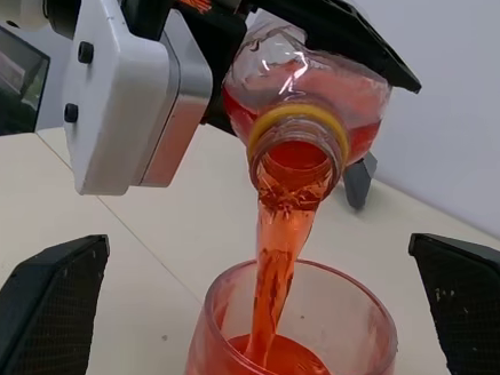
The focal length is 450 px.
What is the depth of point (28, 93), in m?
0.88
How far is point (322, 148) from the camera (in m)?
0.15
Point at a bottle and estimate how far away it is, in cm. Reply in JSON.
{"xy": [306, 108], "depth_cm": 14.7}
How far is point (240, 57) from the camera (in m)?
0.16
